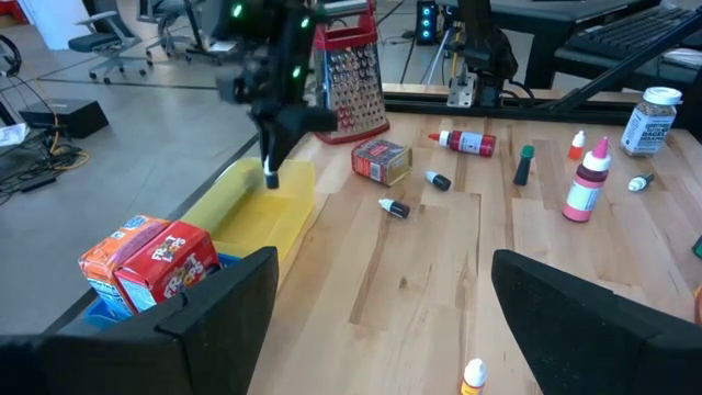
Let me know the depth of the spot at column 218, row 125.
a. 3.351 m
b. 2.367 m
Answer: b
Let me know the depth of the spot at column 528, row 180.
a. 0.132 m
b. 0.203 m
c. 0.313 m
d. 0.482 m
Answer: d
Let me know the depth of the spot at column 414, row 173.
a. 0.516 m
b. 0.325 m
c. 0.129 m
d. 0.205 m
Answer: a
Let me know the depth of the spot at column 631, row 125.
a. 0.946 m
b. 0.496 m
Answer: b
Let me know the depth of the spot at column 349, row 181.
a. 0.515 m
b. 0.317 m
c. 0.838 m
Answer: a
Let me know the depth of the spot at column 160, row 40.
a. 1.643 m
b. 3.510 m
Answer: b
